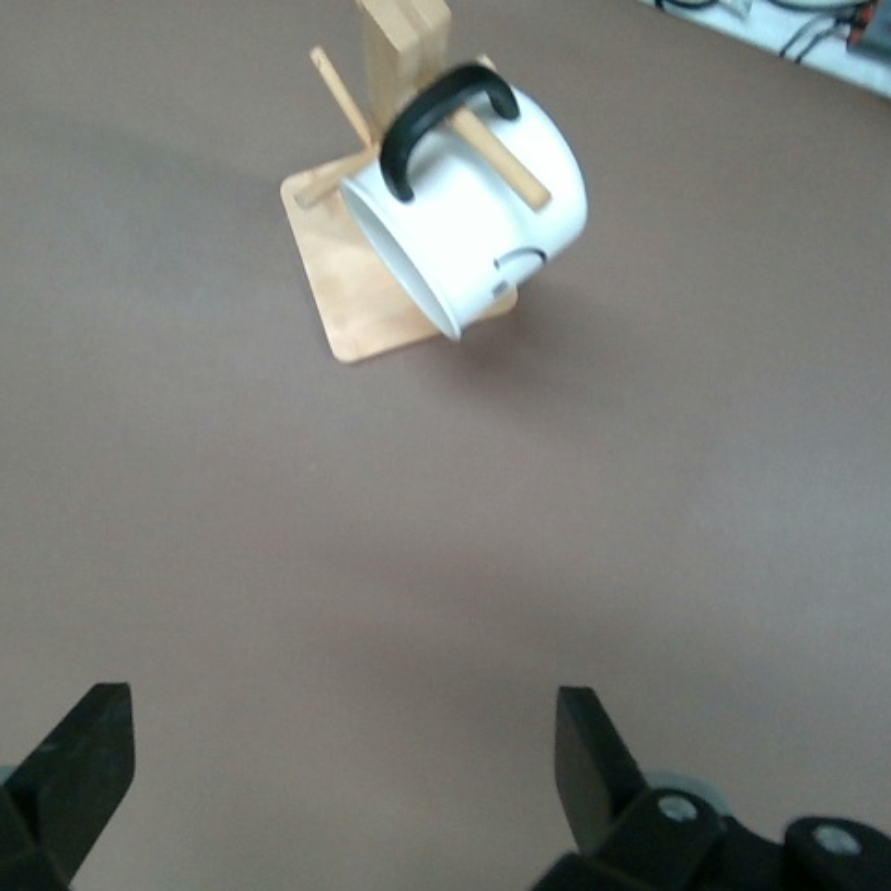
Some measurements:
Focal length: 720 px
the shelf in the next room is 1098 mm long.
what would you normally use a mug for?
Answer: it's for drinking things like coffee or tea.
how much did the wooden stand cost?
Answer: can't tell from the photo
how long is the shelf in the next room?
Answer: 1098 mm
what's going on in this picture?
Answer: a white mug with a black handle hangs from a wooden stand on a plain brownish surface, with two black gripper fingers at the bottom edge and some cables in the top right corner.
Along the hand's own axes, what displacement gets it to the cup @ 481,210? Reply in plain English.
Answer: The move is 5.0 centimeters right, 15.5 centimeters up and 16.7 centimeters forward.
